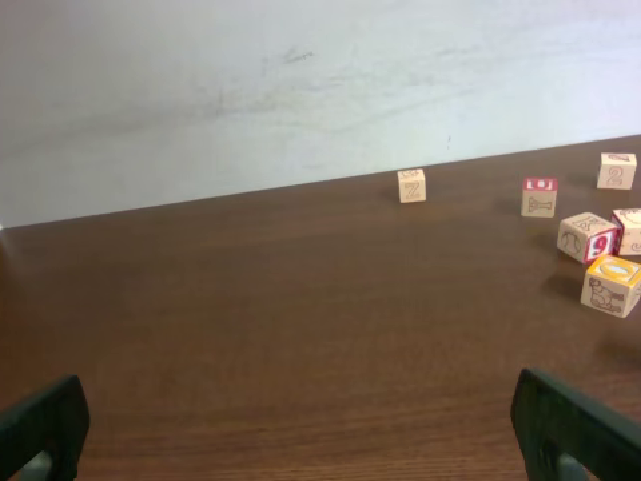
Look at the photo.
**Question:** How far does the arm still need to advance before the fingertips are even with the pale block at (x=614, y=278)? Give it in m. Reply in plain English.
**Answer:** Estimated 0.194 metres.

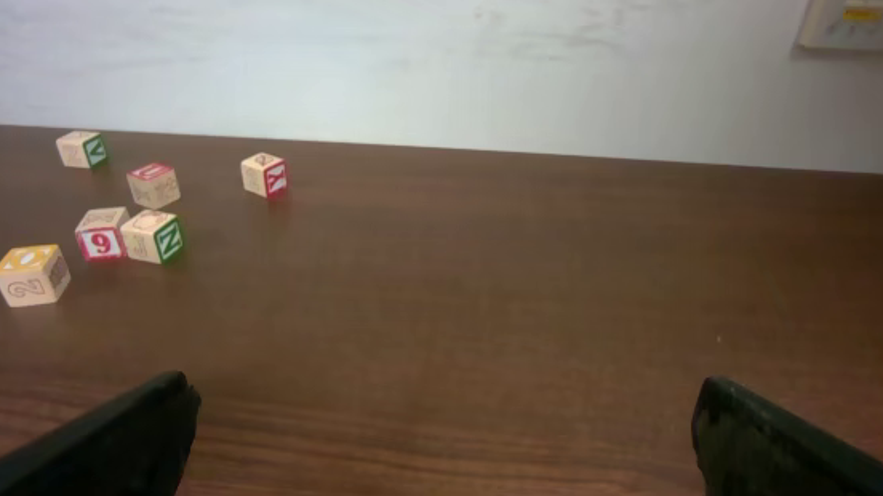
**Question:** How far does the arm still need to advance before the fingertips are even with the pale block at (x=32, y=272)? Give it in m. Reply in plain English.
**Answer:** Estimated 0.227 metres.

